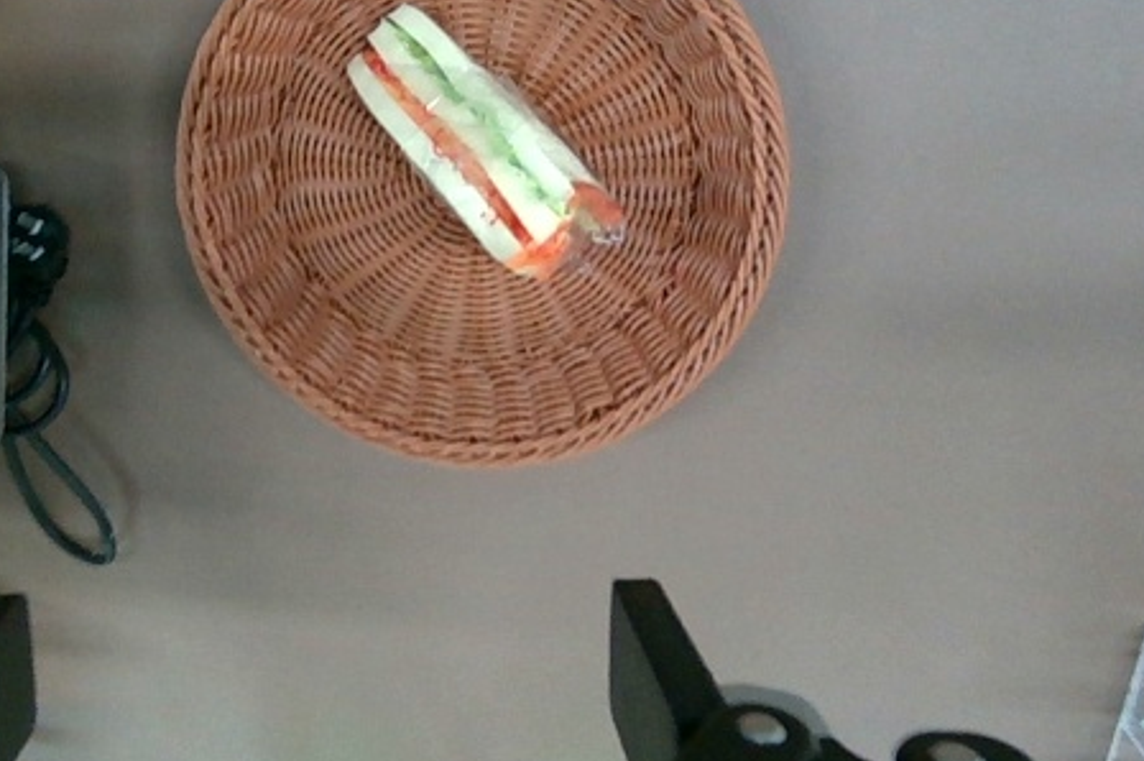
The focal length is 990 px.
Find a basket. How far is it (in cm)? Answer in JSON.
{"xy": [346, 279], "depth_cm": 53.8}
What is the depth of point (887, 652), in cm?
59.6
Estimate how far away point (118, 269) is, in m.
0.565
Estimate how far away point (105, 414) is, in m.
0.595
